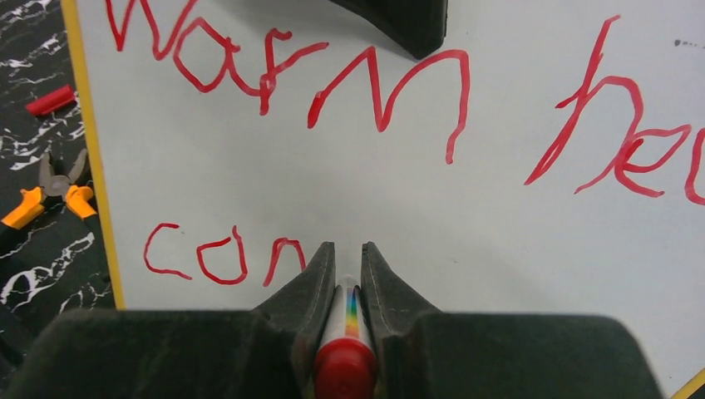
Prompt: In this picture, how far from the camera is the spot at pixel 31,335? I need it in inches.
Response: ~10.5 inches.

Prompt: In the actual world, the spot at pixel 440,58 is how far from the spot at pixel 413,46? I need it in inches.
Response: ~0.5 inches.

Prompt: Depth to the spot at pixel 413,46, please. I need it in inches.
Response: ~5.3 inches.

Prompt: From this vantage point, how far off is the spot at pixel 520,150? I need it in inches.
Response: ~6.0 inches.

Prompt: In three-dimensional space, how far apart are the spot at pixel 480,83 and the spot at pixel 544,74? I need it in inches.
Response: ~0.9 inches.

Prompt: I need to know: is the spot at pixel 650,119 over 9.8 inches from the camera? Yes or no?
Response: No.

Prompt: How far into the scene is the spot at pixel 440,58, counting from the camera? I need it in inches.
Response: ~5.5 inches.

